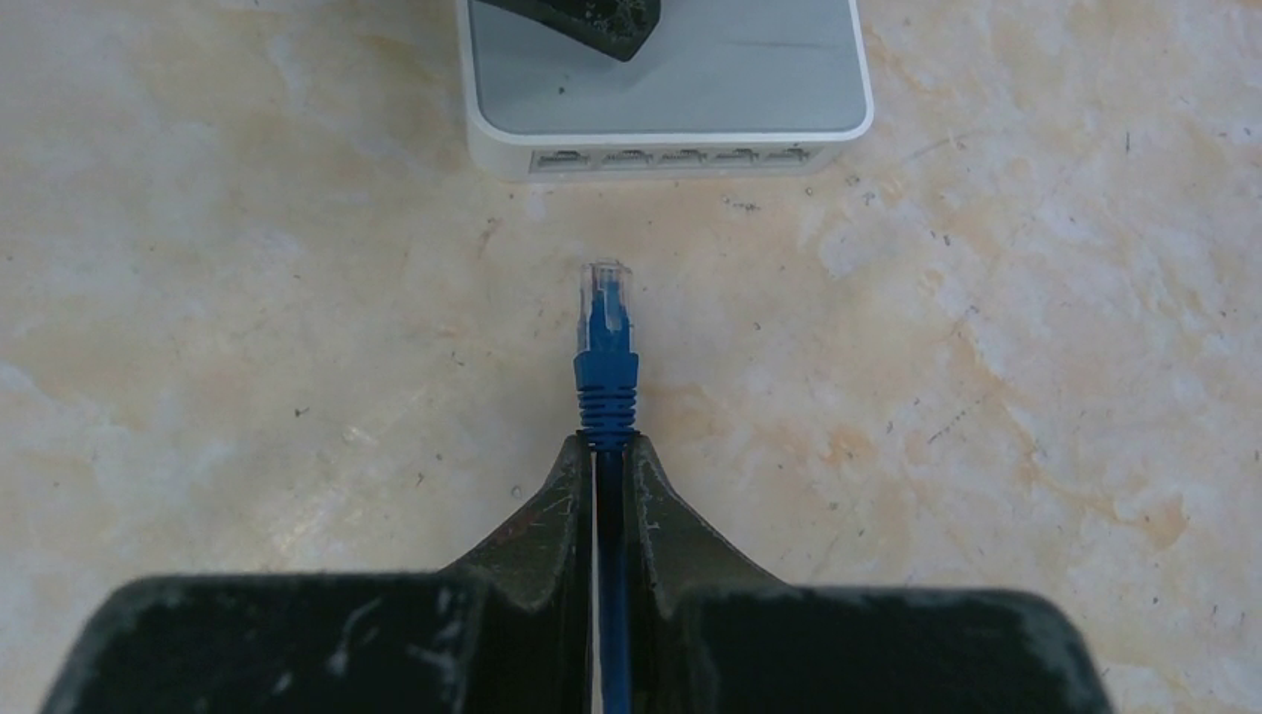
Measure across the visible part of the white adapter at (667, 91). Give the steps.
True size ≈ 10.2 cm
Endpoints: (465, 91), (869, 91)
Apparent size = 869 - 465 = 404 px
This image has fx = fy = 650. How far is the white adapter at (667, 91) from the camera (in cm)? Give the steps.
Distance = focal length * true size / apparent size = 650 * 10.2 / 404 = 16.4 cm
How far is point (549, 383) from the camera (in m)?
0.160
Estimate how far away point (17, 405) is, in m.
0.133
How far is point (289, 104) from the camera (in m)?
0.153
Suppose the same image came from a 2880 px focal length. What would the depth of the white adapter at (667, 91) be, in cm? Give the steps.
Distance = focal length * true size / apparent size = 2880 * 10.2 / 404 = 72.7 cm
